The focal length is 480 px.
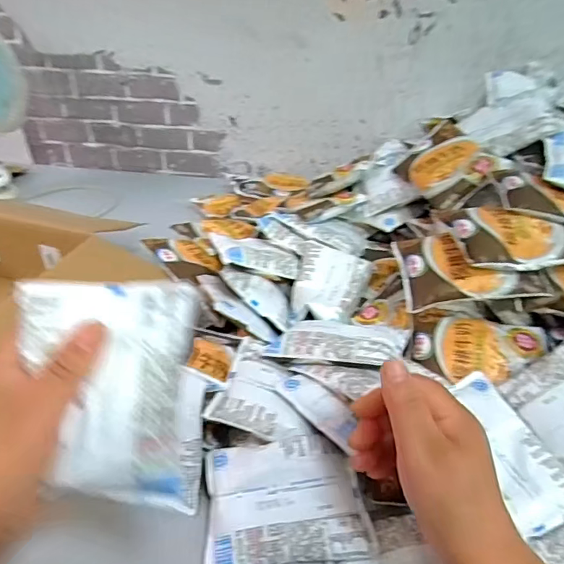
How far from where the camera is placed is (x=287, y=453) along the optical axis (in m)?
0.392

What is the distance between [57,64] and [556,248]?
93.3 centimetres

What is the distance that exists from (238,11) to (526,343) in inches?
27.36

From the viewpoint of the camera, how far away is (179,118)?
0.936 metres

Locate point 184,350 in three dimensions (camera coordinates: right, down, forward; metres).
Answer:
(-0.057, 0.040, 0.280)

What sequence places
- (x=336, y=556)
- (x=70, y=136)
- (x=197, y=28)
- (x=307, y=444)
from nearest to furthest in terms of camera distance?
(x=336, y=556) < (x=307, y=444) < (x=197, y=28) < (x=70, y=136)

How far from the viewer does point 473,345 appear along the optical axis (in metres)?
0.458

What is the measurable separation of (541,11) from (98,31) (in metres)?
0.748

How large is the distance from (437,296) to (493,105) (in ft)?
1.084

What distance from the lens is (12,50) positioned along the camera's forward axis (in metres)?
0.904

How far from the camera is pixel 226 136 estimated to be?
940mm

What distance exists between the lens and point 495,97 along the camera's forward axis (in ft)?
2.142

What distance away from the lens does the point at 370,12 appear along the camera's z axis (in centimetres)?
76.9

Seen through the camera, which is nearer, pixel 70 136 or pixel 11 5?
pixel 11 5

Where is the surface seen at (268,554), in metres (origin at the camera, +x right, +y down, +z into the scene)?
(-0.010, 0.202, 0.354)

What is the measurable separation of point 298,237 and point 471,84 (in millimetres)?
445

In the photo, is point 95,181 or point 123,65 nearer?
point 123,65

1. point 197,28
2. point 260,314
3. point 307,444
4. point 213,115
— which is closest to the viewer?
point 307,444

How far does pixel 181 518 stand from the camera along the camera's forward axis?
0.410 meters

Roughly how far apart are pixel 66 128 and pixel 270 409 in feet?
2.809

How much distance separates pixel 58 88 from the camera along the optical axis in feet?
3.137

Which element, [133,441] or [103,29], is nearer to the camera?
[133,441]

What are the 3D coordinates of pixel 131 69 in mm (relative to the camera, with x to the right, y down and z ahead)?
(-283, -402, 901)
